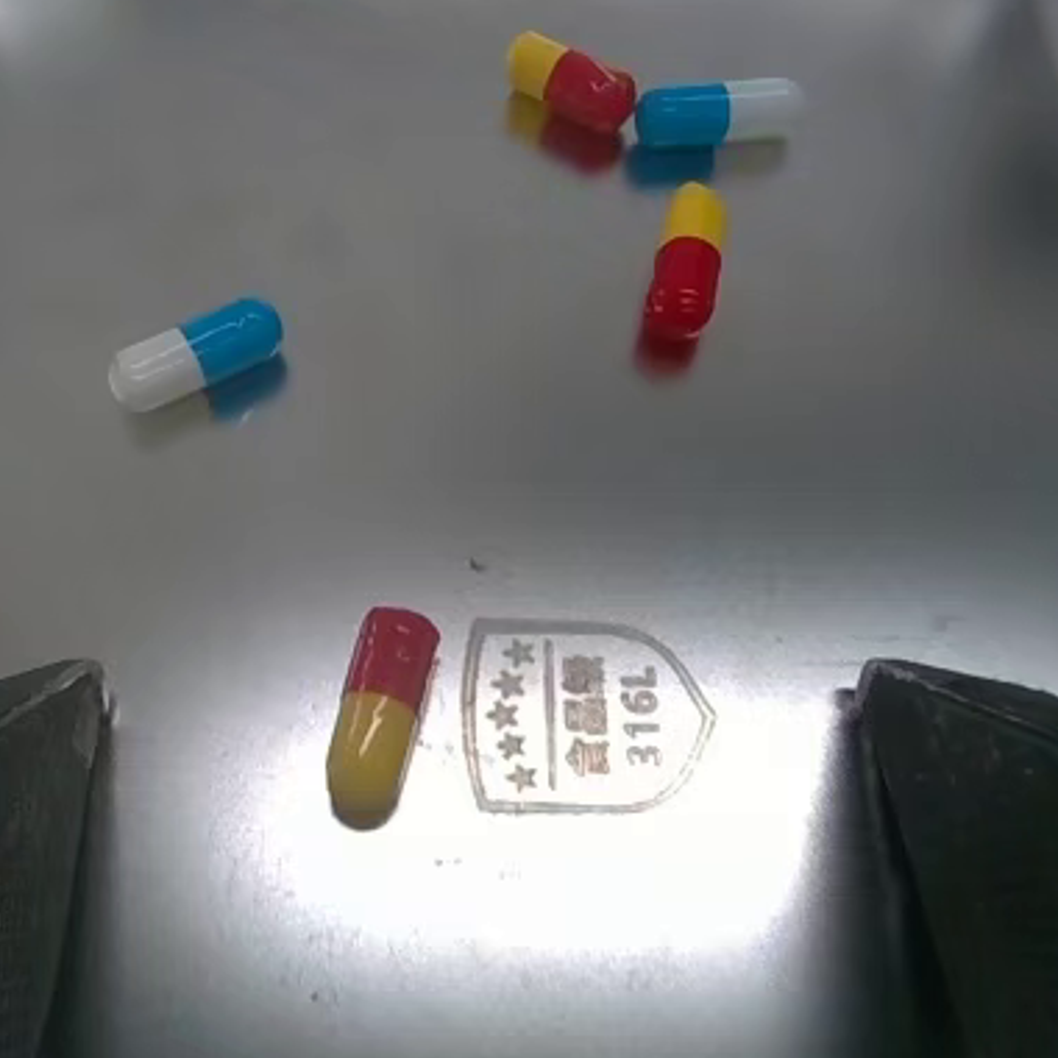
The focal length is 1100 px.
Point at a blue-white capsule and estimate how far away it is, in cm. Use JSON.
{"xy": [229, 341], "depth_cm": 11.4}
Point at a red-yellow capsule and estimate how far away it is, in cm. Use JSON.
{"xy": [396, 644], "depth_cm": 10.1}
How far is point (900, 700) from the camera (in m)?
0.09
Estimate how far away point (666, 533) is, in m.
0.11
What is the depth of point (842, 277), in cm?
12.6
